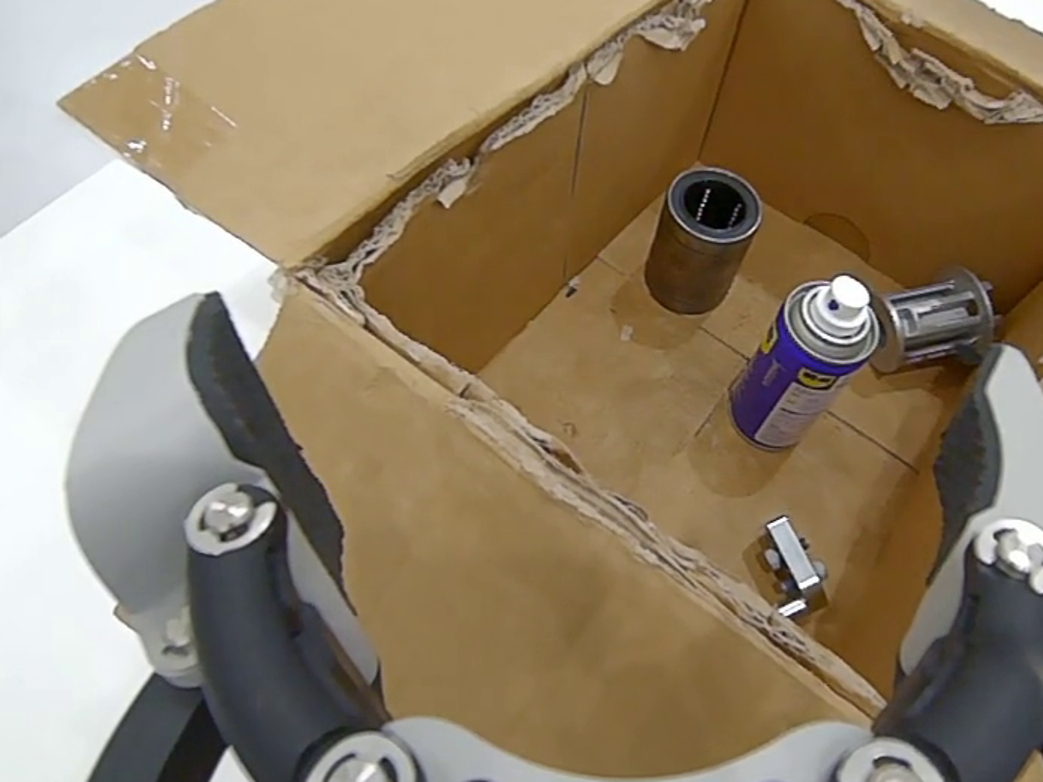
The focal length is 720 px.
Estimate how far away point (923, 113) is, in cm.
37.3
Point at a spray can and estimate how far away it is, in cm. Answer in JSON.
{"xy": [799, 364], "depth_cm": 31.4}
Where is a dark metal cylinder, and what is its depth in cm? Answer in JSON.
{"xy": [709, 238], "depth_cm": 35.8}
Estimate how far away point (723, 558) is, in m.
0.34
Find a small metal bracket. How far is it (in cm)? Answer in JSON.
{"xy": [794, 561], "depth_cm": 32.5}
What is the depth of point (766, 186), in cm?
47.0
